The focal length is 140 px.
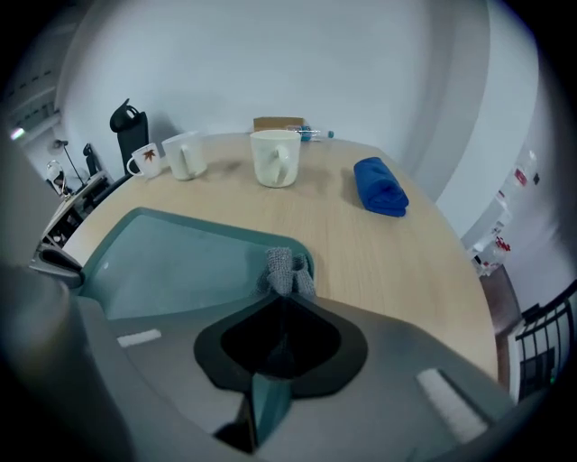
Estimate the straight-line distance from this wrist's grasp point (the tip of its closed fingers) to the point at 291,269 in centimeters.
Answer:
2.3

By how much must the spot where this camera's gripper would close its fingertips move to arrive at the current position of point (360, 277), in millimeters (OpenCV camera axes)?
(87, 2, 26)

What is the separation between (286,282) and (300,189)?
0.590 feet

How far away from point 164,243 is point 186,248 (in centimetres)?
4.2

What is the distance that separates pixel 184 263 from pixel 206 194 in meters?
0.14

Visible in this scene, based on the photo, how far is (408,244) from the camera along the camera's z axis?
0.529 ft

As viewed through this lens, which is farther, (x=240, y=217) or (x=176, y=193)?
(x=176, y=193)

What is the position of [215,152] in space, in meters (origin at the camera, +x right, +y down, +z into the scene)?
(-0.247, -0.256, 0.399)

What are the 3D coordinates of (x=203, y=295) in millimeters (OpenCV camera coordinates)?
(-83, 67, 113)

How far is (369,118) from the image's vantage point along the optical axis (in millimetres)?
497

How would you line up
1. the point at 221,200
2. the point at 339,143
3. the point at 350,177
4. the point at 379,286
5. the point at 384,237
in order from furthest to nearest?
the point at 339,143
the point at 350,177
the point at 221,200
the point at 384,237
the point at 379,286

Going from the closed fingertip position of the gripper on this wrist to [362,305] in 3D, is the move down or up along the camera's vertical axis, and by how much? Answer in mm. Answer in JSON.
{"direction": "down", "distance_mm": 23}

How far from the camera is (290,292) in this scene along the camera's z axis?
0.349 feet

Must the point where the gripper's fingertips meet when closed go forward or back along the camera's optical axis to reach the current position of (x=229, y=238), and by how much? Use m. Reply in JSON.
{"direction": "forward", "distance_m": 0.055}

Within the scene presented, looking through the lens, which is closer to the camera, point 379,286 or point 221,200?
point 379,286

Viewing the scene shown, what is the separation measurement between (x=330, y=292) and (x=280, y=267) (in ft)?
0.18

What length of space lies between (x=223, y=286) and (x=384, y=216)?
25.6 centimetres

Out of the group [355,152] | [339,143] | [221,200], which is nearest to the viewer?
[221,200]

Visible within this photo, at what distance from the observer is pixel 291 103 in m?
0.52

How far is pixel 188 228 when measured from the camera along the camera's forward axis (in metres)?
0.17

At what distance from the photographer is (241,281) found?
0.13m

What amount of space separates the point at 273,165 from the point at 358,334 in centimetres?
22.5

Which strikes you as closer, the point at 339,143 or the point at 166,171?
the point at 166,171

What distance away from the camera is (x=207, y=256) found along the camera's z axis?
143 millimetres

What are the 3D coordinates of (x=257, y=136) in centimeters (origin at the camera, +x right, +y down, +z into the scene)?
(-5.1, -15.7, 20.6)

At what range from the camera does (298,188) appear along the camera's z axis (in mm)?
246

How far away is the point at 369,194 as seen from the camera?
0.654 feet
